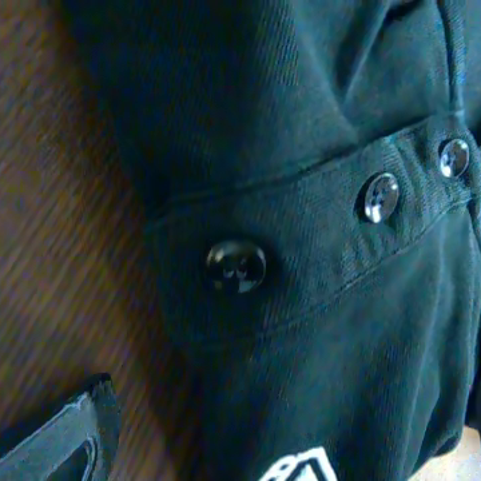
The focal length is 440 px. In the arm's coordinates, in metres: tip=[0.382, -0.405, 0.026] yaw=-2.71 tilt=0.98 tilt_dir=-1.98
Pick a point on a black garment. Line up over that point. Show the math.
Black garment: pixel (278, 99)
Where the gripper would land: (295, 394)
Gap right in the image ≈ -0.017 m
Gap up in the image ≈ 0.059 m
Image right, in the arm's axes = (cos(yaw), sin(yaw)) = (cos(-2.71), sin(-2.71)) = (-0.908, -0.418)
Image up, in the arm's axes = (-sin(yaw), cos(yaw)) = (0.418, -0.908)
Move = gap right × image right + gap up × image up = -0.017 × (-0.908, -0.418) + 0.059 × (0.418, -0.908) = (0.040, -0.046) m
New position = tip + move = (0.382, -0.405) + (0.040, -0.046) = (0.422, -0.451) m
Length of the move = √(0.040² + (-0.046)²) = 0.061 m
Already lined up (within 0.02 m)? 0.061 ≥ 0.02, so no
